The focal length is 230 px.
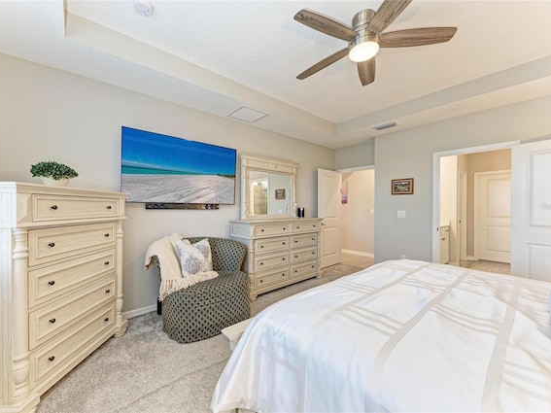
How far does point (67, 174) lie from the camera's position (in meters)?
1.70

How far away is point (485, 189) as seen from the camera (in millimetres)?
5356

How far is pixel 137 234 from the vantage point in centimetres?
261

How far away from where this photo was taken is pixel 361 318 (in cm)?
110

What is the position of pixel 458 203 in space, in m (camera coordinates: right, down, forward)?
(3.75, -0.06, 5.02)

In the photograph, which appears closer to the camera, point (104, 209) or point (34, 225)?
point (34, 225)

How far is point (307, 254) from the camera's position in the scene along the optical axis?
12.9 ft

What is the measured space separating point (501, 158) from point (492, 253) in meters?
2.00

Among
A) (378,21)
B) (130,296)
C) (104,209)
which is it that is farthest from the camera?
(130,296)

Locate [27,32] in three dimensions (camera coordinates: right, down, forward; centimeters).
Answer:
(-186, -130, 167)

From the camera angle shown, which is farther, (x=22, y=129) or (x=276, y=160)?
(x=276, y=160)

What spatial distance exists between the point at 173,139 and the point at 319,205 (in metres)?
2.93

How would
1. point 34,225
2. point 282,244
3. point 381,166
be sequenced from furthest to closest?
point 381,166
point 282,244
point 34,225

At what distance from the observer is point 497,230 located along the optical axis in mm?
5209

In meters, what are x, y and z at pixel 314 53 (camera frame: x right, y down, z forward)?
(0.37, -1.49, 2.30)

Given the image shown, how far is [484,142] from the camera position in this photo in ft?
10.8

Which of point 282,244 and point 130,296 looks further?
point 282,244

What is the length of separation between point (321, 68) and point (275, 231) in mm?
2108

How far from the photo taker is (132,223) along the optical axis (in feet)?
8.46

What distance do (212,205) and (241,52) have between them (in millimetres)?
1849

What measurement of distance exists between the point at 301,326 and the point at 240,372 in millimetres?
428

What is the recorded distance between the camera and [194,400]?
57.8 inches

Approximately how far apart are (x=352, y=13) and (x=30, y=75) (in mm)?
2797
